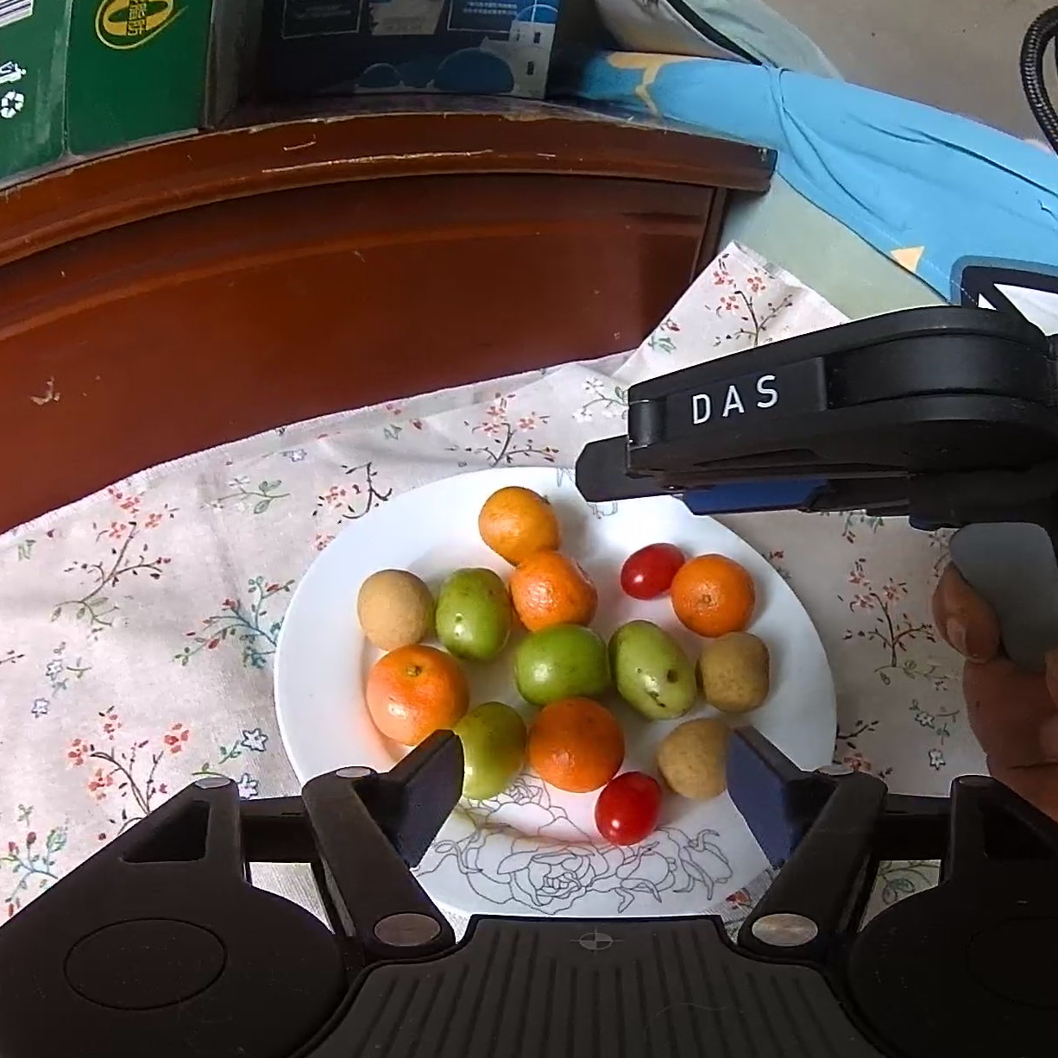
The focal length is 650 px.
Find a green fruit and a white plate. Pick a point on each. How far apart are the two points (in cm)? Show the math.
Green fruit: pixel (560, 662), depth: about 20.6 cm
White plate: pixel (526, 849), depth: about 17.9 cm
Difference across the image: about 5.4 cm
Depth difference = 20.6 - 17.9 = 2.7 cm
Distance = sqrt(difference across the image^2 + depth difference^2) = sqrt(5.4^2 + 2.7^2) = 6.0 cm
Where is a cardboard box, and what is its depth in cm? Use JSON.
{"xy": [474, 58], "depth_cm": 35.6}
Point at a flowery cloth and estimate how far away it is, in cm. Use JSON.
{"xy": [90, 658], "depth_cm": 19.6}
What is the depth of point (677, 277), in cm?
36.7
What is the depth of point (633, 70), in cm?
37.7
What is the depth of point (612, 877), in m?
0.175
